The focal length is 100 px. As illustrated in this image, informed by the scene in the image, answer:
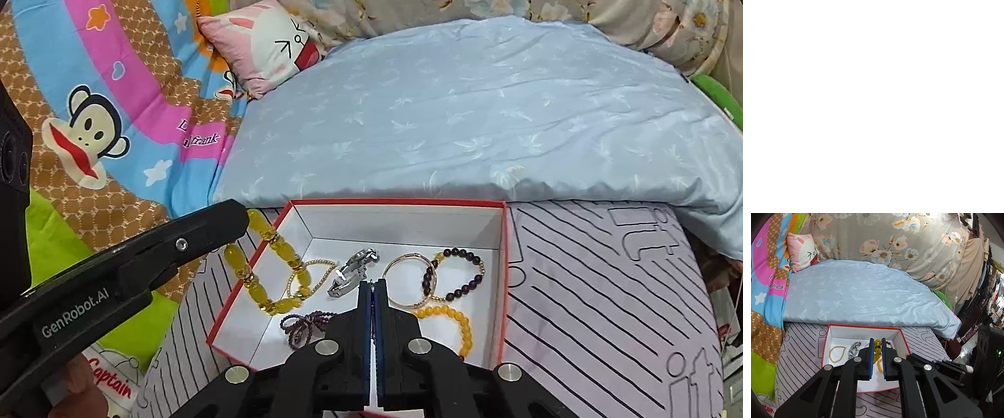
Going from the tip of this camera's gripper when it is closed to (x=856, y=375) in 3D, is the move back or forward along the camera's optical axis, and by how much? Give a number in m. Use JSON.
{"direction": "back", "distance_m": 0.066}

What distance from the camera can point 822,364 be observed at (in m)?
0.166

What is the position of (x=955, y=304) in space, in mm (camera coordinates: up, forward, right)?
(151, 1076, 1141)

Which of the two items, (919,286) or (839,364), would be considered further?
(919,286)

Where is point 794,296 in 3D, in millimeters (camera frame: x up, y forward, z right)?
(87, 315, -372)

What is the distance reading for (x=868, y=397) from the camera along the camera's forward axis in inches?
7.08

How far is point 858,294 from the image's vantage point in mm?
461

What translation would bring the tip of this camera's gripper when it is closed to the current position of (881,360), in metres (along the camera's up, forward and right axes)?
(-0.104, 0.143, 0.012)

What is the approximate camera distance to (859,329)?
0.937 ft

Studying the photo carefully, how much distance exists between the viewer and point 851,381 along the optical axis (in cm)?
5.3

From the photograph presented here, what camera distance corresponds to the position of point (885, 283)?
0.677 m

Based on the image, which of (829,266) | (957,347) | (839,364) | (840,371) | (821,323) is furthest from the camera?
(957,347)

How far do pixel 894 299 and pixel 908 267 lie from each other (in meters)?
0.755

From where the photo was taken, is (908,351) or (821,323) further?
(821,323)

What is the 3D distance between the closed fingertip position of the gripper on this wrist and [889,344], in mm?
215

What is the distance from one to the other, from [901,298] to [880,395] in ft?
1.656

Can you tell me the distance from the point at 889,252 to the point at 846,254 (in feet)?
1.456

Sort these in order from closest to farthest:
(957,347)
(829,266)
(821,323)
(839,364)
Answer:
(839,364)
(821,323)
(829,266)
(957,347)

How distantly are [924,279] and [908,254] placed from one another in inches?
14.88

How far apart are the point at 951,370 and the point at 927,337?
1.085 feet

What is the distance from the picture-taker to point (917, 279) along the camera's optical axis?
3.590ft

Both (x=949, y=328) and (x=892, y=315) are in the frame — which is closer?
(x=892, y=315)

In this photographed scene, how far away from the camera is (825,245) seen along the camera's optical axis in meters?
0.666

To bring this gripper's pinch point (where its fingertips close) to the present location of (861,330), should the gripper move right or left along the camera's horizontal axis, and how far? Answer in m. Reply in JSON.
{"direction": "left", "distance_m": 0.047}

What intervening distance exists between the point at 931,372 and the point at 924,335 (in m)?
0.412

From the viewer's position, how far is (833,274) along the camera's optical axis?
22.38 inches

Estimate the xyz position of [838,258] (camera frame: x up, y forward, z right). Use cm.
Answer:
(58.7, 81.9, -40.4)
